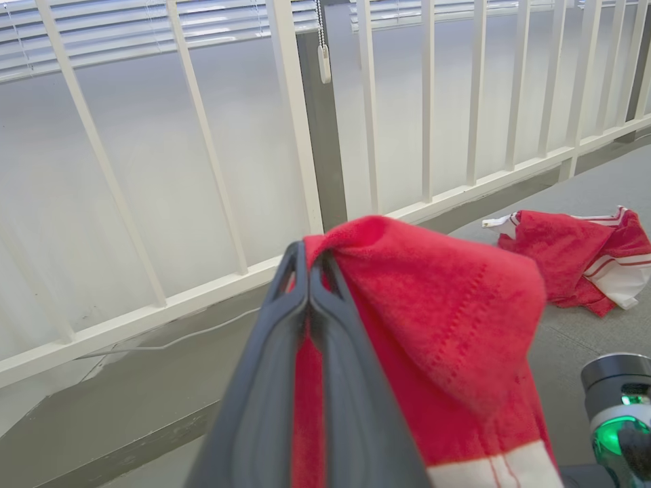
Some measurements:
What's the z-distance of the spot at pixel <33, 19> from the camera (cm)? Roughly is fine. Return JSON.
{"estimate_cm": 48}

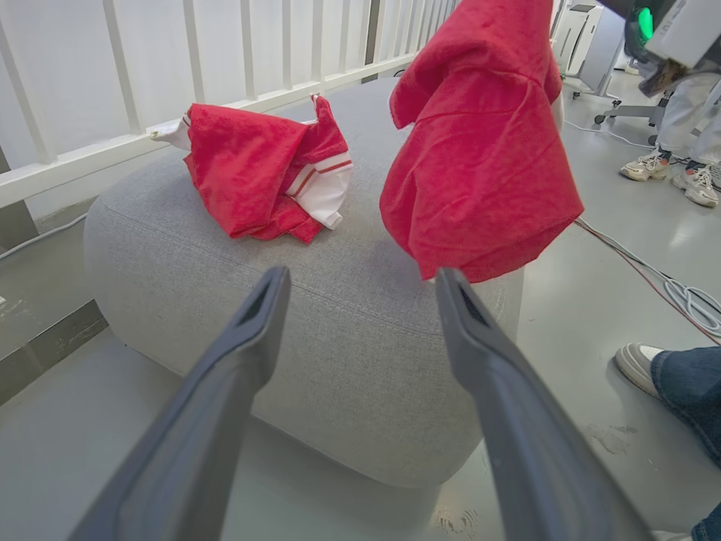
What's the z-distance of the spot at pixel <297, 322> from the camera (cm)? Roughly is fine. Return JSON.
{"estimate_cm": 37}

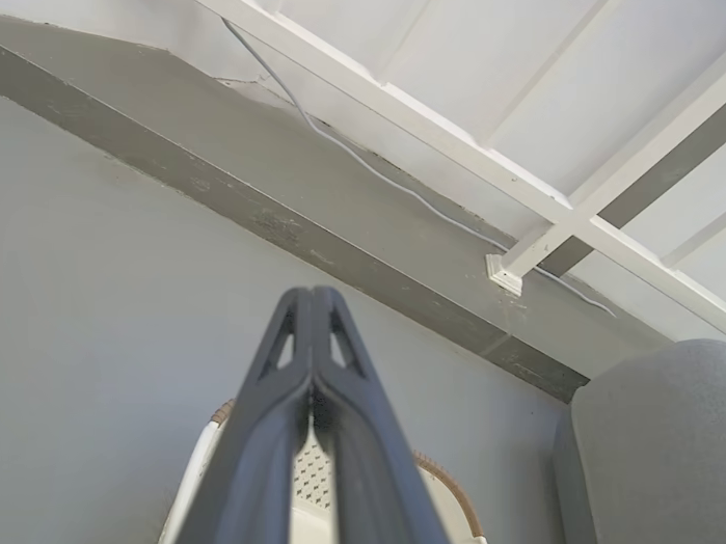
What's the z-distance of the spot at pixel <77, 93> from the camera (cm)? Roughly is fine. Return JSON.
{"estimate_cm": 68}

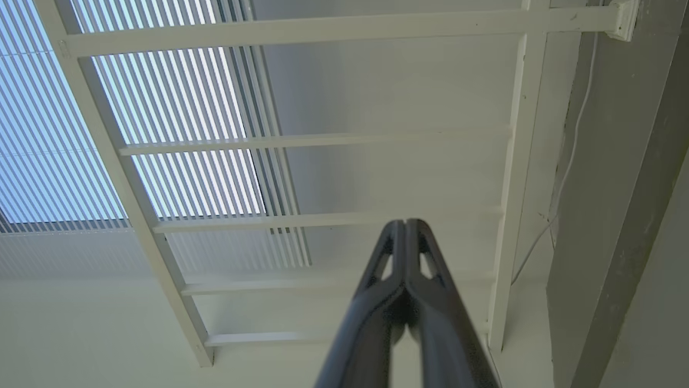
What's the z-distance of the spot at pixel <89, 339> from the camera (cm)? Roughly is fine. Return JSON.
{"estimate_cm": 128}

